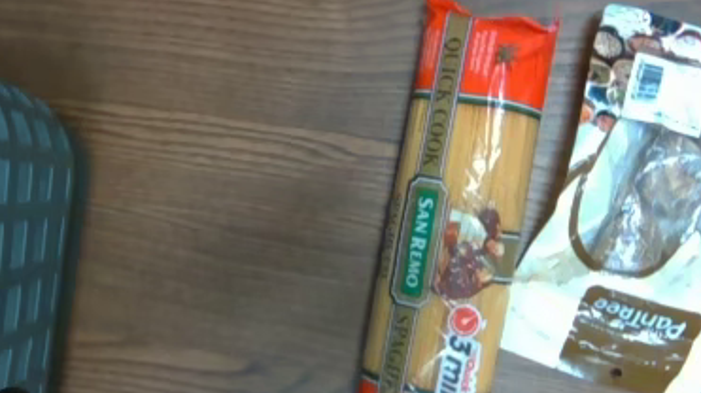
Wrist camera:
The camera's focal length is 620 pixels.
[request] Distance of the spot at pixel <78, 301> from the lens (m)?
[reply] Around 0.438m.
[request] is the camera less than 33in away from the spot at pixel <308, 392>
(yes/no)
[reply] yes
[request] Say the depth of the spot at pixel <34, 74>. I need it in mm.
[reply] The depth is 442mm.
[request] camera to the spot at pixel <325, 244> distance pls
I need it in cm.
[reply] That's 41.7cm.
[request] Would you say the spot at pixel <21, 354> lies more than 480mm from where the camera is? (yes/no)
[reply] no
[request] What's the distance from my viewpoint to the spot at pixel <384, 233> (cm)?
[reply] The camera is 41.3cm from the spot at pixel <384, 233>.
